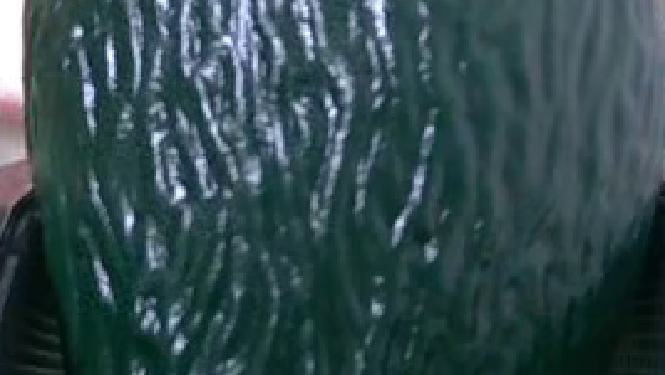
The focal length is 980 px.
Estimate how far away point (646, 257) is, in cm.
7.8
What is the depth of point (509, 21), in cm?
6.6
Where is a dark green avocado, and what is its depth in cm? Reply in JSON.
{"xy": [348, 48], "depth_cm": 6.5}
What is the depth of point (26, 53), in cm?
7.6
